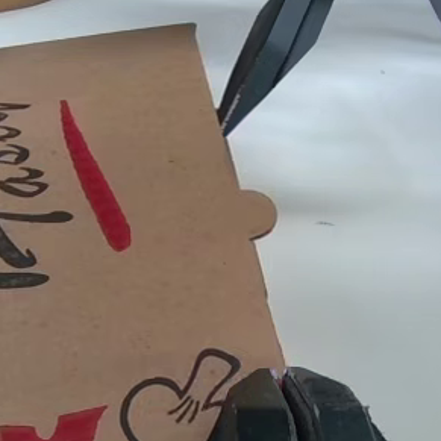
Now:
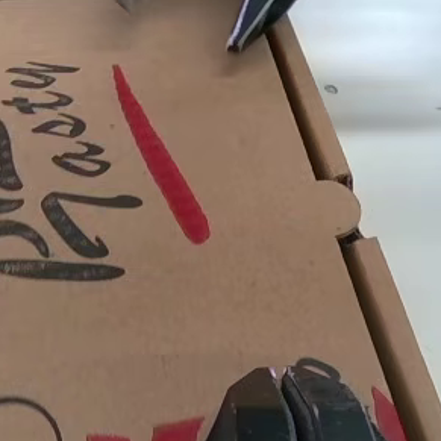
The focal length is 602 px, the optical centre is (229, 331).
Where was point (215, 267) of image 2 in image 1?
[133, 271]
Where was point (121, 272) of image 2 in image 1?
[46, 278]
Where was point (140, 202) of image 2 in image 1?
[70, 216]
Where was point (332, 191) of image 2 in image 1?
[251, 199]
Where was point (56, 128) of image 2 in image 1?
[3, 157]
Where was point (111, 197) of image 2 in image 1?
[45, 214]
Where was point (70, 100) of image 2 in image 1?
[18, 132]
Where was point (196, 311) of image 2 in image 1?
[110, 311]
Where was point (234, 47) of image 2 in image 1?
moved
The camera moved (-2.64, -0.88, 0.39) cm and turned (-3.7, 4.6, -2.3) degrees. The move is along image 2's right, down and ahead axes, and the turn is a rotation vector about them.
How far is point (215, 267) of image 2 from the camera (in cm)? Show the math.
Same point in image 1: (133, 271)
Lens distortion: small
Without the rotation = (133, 271) rotated by (3.7, -4.6, 2.3) degrees = (85, 225)
Shift in x = 85 − 215 = -130 px
Pixels from centre = 85 − 229 = -144 px
Depth = (focal length × move right − pixels from centre × move ahead) ÷ shift = (602 × (-2.64) − (-144) × 0.39) ÷ (-130) = (-1589.28 − (-56.16)) ÷ (-130) = -1533.12 ÷ (-130) = 11.8 cm
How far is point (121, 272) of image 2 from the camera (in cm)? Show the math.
Same point in image 1: (46, 278)
Lens distortion: small
Without the rotation = (46, 278) rotated by (3.7, -4.6, 2.3) degrees = (-7, 228)
Shift in x = -7 − 121 = -128 px
Pixels from centre = -7 − 229 = -236 px
Depth = (focal length × move right − pixels from centre × move ahead) ÷ shift = (602 × (-2.64) − (-236) × 0.39) ÷ (-128) = (-1589.28 − (-92.04)) ÷ (-128) = -1497.24 ÷ (-128) = 11.7 cm
